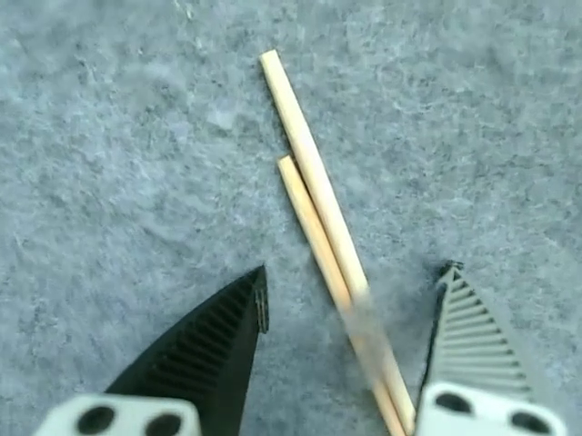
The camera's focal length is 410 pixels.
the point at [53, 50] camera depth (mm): 100
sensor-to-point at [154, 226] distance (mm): 117
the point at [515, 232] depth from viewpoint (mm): 115
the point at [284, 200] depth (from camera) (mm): 113
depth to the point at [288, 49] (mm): 98
